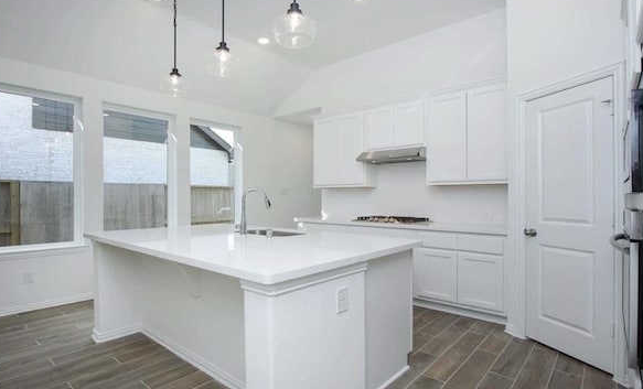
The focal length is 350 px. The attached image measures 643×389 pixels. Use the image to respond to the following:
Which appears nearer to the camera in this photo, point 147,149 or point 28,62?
point 28,62

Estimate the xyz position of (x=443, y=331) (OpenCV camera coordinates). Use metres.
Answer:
(0.93, 1.04, 2.71)

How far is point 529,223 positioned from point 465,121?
1.29m

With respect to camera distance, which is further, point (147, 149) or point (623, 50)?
point (147, 149)

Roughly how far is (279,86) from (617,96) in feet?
11.4

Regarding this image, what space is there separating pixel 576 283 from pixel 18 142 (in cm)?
433

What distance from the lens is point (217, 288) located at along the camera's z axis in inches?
76.1

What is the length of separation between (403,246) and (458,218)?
204 cm

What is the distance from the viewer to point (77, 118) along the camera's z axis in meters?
3.44

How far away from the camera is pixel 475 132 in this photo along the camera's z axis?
3.24 m

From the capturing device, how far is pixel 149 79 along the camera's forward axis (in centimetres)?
366

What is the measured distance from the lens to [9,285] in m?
3.01

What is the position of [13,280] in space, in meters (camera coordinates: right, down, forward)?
(-2.75, 0.77, 3.04)

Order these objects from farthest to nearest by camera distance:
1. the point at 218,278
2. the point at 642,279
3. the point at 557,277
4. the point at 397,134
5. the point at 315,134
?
the point at 315,134
the point at 397,134
the point at 557,277
the point at 218,278
the point at 642,279

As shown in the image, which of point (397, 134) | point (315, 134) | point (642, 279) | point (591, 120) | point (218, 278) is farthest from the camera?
point (315, 134)

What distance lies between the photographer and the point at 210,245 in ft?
5.97

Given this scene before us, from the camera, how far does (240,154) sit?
4883mm

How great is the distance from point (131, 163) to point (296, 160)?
2475mm

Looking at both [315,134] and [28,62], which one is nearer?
[28,62]

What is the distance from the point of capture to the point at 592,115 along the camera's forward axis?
1.52 meters

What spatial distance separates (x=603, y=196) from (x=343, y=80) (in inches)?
79.5

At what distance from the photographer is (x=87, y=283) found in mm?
3471

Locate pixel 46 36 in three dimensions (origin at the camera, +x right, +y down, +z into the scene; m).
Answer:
(-1.69, -0.97, 2.07)
